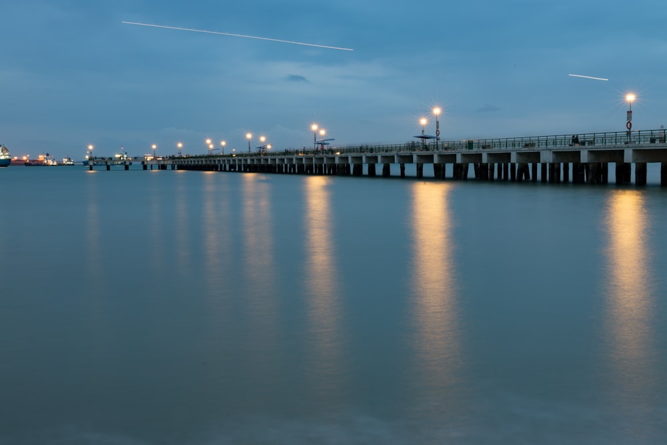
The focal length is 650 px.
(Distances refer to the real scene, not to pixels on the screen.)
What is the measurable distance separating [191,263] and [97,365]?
9.94m

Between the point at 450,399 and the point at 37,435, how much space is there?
4.65 meters

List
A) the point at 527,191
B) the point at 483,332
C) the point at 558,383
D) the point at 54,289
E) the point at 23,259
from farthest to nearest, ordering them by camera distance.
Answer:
1. the point at 527,191
2. the point at 23,259
3. the point at 54,289
4. the point at 483,332
5. the point at 558,383

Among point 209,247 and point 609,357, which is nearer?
point 609,357

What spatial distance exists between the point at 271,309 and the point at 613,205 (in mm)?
30572

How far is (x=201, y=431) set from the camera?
697 centimetres

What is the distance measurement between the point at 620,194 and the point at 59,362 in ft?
148

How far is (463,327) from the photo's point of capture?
442 inches

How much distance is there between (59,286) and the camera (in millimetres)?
15688

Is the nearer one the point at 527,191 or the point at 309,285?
the point at 309,285

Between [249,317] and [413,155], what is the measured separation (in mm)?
68653

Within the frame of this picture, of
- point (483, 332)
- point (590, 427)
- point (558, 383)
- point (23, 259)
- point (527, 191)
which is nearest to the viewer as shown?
point (590, 427)

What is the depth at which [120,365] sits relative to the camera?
9297mm

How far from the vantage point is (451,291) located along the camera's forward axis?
47.4 feet

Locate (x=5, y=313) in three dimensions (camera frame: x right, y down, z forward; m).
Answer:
(-6.51, 1.81, 12.91)

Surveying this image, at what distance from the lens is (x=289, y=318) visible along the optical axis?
12031 mm

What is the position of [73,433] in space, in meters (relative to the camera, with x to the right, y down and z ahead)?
(-2.81, 2.28, 7.04)

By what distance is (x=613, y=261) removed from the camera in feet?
61.0

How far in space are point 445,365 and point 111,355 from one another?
4948mm

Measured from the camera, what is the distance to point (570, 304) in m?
13.0

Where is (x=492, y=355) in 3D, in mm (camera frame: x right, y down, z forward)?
(2325, 1940, 9516)

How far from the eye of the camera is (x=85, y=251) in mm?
21766

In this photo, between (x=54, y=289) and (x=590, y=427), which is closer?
(x=590, y=427)
